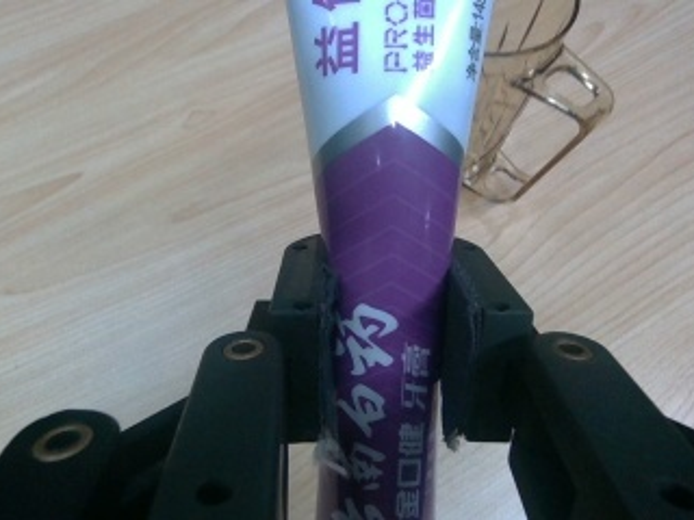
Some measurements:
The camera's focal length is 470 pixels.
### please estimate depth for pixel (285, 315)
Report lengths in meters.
0.077 m

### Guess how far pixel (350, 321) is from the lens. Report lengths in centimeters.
8.9 cm

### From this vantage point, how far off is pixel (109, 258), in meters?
0.245 m

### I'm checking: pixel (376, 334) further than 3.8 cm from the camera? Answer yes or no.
yes

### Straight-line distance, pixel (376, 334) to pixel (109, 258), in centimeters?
20.5 cm

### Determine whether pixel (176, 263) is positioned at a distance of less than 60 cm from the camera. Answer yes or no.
yes

